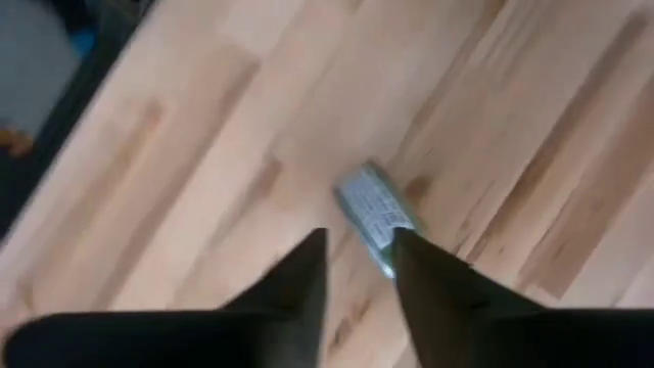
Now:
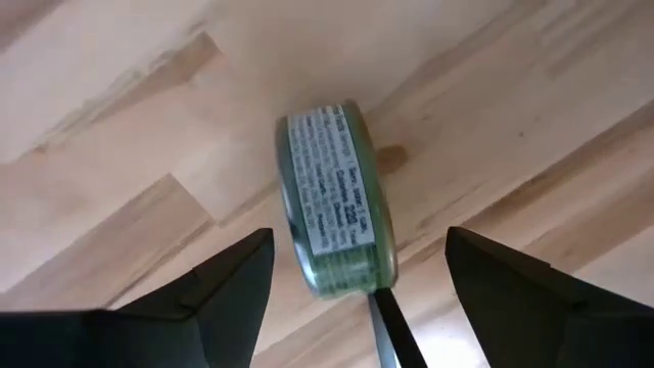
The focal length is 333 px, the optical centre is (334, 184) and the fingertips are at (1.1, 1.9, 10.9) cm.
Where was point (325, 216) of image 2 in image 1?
[378, 222]
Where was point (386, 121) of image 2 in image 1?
[404, 162]
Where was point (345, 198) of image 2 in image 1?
[386, 208]
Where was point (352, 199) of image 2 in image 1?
[390, 208]
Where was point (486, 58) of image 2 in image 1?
[453, 97]
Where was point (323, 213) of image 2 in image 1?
[376, 221]
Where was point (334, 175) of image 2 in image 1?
[375, 197]
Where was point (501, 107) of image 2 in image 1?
[479, 123]
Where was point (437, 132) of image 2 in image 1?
[443, 157]
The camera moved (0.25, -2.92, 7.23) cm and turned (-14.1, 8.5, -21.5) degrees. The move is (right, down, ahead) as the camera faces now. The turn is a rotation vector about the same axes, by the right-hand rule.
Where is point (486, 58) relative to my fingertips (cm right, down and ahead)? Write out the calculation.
In image 1: (453, 97)
Lens distortion: small
With the camera's turn undone = (453, 97) rotated by (14.1, -8.5, 21.5) degrees = (447, 55)
Disparity in x = 447 - 486 = -39 px
Pixels from centre = 447 - 334 = 113 px
Depth = (focal length · move right - pixels from centre · move ahead) / disparity = (333 · 0.25 - 113 · 7.23) / (-39) = (83.25 - 816.99) / (-39) = -733.74 / (-39) = 18.8 cm
Right of the camera = (x - centre x) · depth / focal length = (486 - 334) · 18.8 / 333 = 8.6 cm
Down from the camera = (y - centre y) · depth / focal length = (58 - 184) · 18.8 / 333 = -7.1 cm
From the fingertips = (right, down, depth) - fingertips = (8.6, -7.1, 18.8) - (1.1, 1.9, 10.9) = (7.5, -9.0, 7.9) cm
If I closed now, would that point be between the fingertips? no
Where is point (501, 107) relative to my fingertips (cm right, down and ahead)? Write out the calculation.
In image 1: (479, 123)
Lens distortion: small
With the camera's turn undone = (479, 123) rotated by (14.1, -8.5, 21.5) degrees = (458, 91)
Disparity in x = 458 - 501 = -43 px
Pixels from centre = 458 - 334 = 124 px
Depth = (focal length · move right - pixels from centre · move ahead) / disparity = (333 · 0.25 - 124 · 7.23) / (-43) = (83.25 - 896.52) / (-43) = -813.27 / (-43) = 18.9 cm
Right of the camera = (x - centre x) · depth / focal length = (501 - 334) · 18.9 / 333 = 9.5 cm
Down from the camera = (y - centre y) · depth / focal length = (107 - 184) · 18.9 / 333 = -4.4 cm
From the fingertips = (right, down, depth) - fingertips = (9.5, -4.4, 18.9) - (1.1, 1.9, 10.9) = (8.4, -6.3, 8.0) cm
If I closed now, would that point be between the fingertips? no
